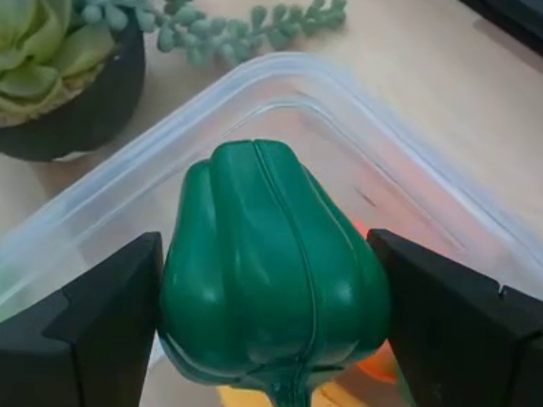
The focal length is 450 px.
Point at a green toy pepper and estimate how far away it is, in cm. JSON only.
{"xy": [274, 292], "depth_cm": 7.8}
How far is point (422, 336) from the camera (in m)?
0.082
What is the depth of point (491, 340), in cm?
6.4
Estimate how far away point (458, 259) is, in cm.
17.7
